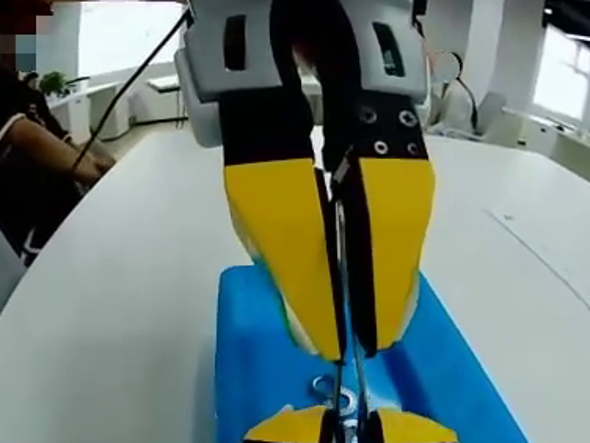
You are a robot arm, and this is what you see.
Compared with pixel (x=311, y=179), pixel (x=159, y=366) is farther from the lens by 0.112 meters.
Ranking pixel (x=559, y=303) and pixel (x=458, y=16) by depth, the farther comes out as pixel (x=458, y=16).
Pixel (x=138, y=110) appears at a camera distance of 4.109 meters.
Measured in 3D, the distance from pixel (x=159, y=366) to pixel (x=311, y=179) is 0.176 meters.
Looking through the camera, pixel (x=113, y=186) is about 0.450 meters away.
From the lens, pixel (x=479, y=134) is about 2.044 meters away.
